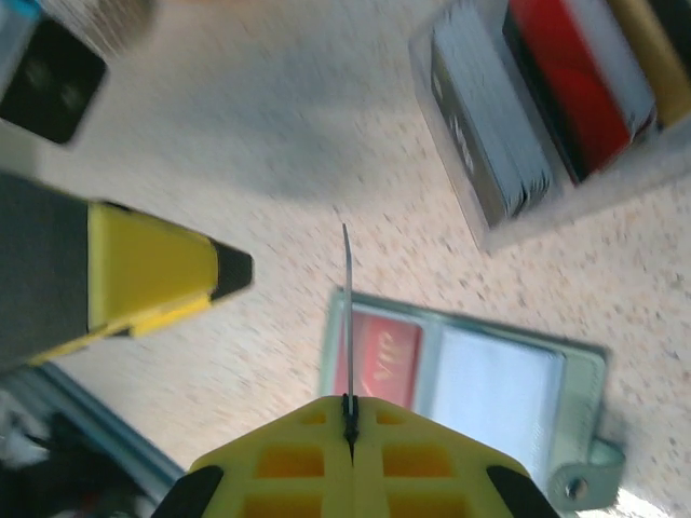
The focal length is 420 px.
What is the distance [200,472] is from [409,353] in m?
0.193

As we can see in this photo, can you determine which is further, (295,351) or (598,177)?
(295,351)

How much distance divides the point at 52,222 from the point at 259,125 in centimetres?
22.8

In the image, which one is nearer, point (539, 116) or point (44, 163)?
point (539, 116)

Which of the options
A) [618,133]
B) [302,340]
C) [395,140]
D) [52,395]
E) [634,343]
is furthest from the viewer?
[52,395]

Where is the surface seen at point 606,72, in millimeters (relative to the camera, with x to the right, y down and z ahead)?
(84, -62, 136)

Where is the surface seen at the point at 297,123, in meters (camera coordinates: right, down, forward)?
(-0.035, -0.099, 0.299)

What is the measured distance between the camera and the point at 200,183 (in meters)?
0.361

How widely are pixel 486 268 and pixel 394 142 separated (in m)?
0.093

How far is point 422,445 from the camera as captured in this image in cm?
7.1

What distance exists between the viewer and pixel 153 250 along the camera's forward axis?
124mm

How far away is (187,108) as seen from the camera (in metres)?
0.370

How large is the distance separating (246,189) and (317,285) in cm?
10.1

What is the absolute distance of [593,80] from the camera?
14.2cm

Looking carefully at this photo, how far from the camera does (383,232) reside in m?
0.261

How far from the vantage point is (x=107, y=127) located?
44.8 cm

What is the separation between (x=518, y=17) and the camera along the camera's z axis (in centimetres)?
18.0

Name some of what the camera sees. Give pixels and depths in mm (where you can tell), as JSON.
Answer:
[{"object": "clear box", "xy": [540, 108]}, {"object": "holder", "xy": [464, 367], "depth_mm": 229}, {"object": "thin card", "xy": [347, 313]}]
